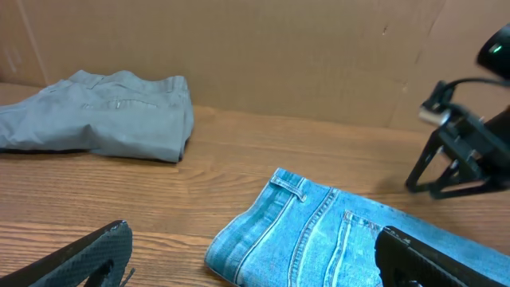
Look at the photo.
**Question:** Are my finger tips less than 0.48 metres off from the light blue denim jeans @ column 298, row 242? Return a boolean.
**Answer:** true

